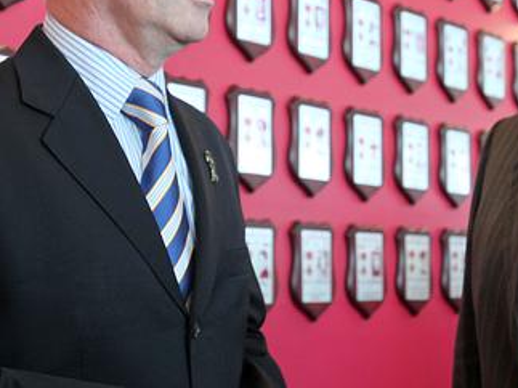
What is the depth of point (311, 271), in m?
3.508
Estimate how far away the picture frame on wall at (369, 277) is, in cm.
370.9
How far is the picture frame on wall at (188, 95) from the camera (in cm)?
316.4
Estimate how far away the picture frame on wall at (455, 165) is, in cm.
412.1
